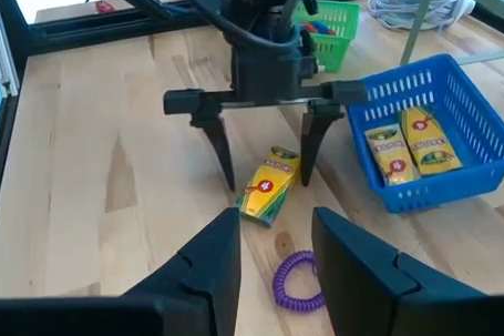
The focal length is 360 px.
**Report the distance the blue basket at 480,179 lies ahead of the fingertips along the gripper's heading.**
roughly 169 mm

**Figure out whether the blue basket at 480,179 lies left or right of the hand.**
right

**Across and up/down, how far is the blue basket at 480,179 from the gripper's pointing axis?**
right 177 mm, then down 62 mm

